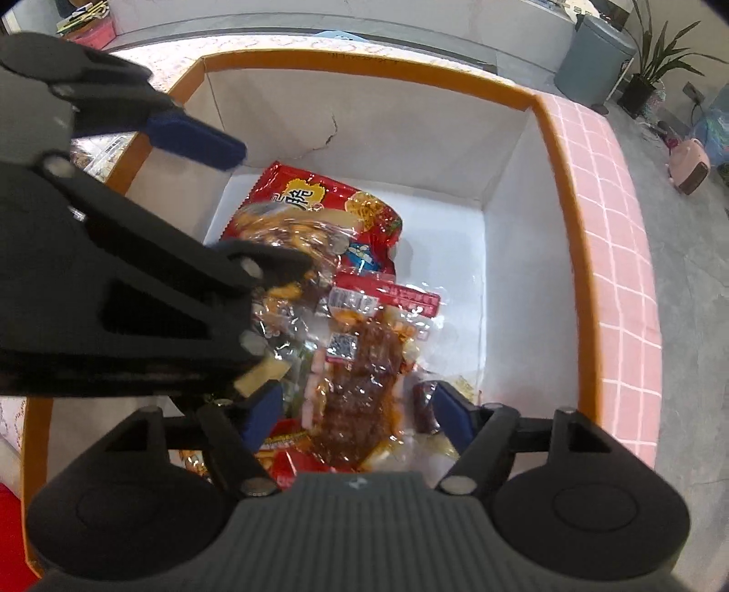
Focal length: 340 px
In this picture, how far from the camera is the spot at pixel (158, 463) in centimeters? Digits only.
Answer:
5.6
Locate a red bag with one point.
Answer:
(319, 201)
